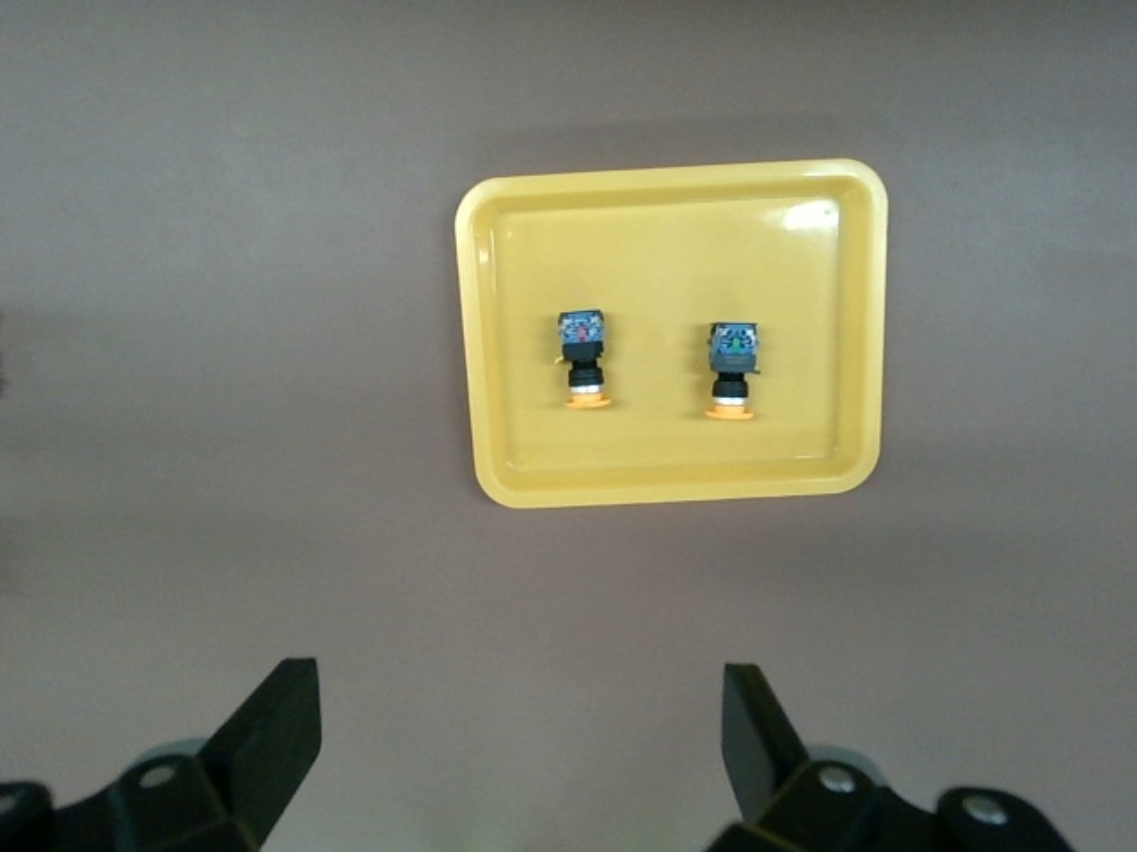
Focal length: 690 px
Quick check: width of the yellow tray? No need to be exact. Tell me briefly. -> I'd say 34 centimeters.
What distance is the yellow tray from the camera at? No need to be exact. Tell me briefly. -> I'd say 60 centimeters.
